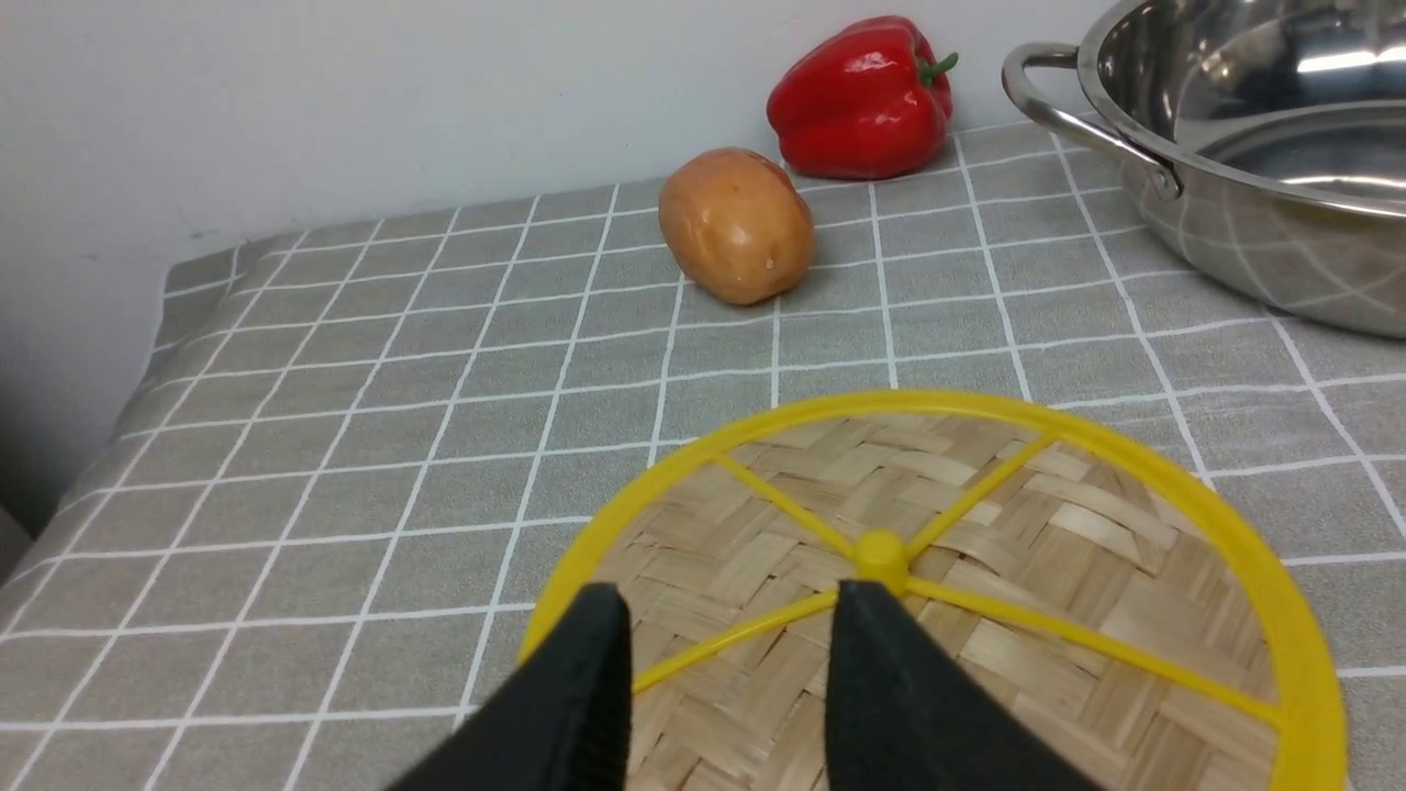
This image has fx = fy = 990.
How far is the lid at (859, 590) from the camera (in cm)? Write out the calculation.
True size: about 21.8 cm
Endpoints: (543, 590), (1300, 590)
Size in pixels = 1300 - 543 = 757 px
Depth = focal length * true size / size in pixels = 990 * 21.8 / 757 = 28.5 cm
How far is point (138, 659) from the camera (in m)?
0.331
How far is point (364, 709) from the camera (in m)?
0.301
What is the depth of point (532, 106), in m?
0.531
